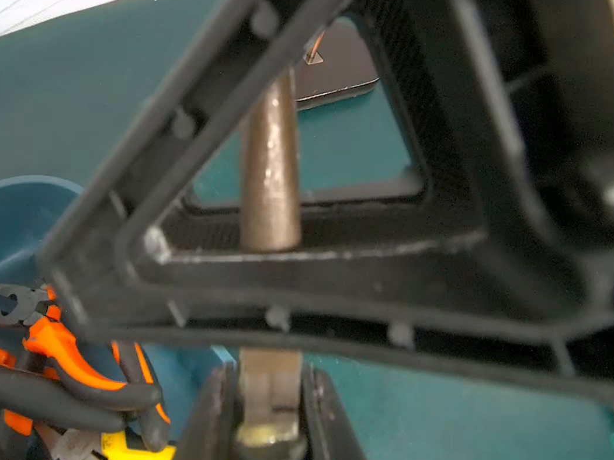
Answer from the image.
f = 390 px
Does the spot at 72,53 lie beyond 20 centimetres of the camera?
Yep
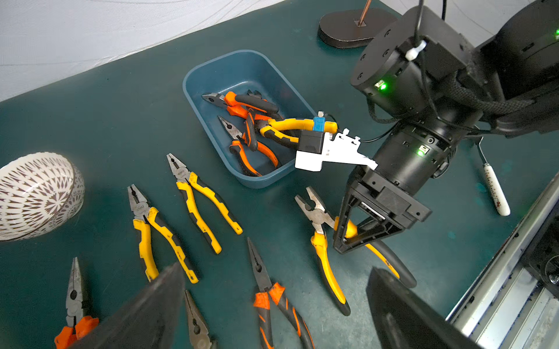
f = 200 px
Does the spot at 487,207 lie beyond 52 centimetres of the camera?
Nope
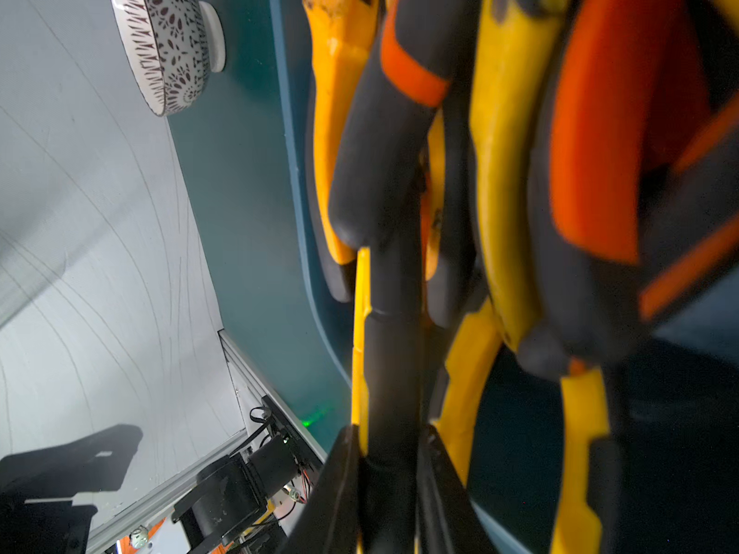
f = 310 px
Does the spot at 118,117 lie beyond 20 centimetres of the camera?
Yep
